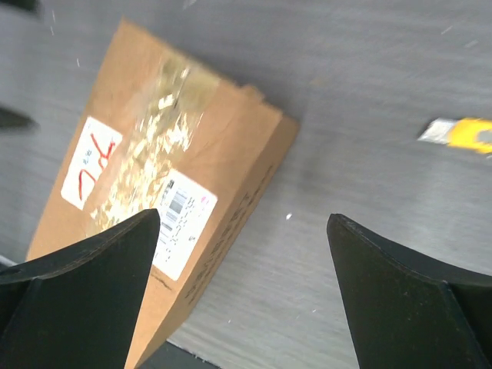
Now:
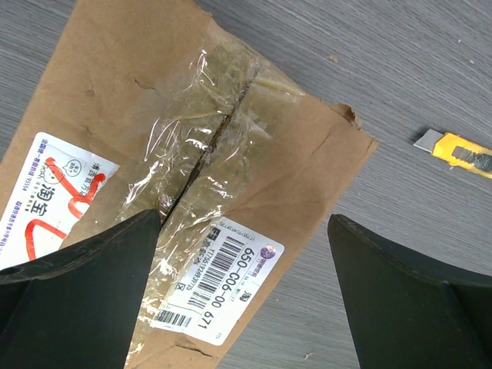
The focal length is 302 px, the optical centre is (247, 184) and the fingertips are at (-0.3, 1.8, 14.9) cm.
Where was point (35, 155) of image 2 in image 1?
[86, 133]
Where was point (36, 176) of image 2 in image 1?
[85, 144]
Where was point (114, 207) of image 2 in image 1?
[119, 163]
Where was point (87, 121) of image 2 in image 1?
[109, 111]
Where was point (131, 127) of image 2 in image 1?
[128, 113]
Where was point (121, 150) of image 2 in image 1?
[123, 127]
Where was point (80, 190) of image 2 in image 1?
[104, 152]
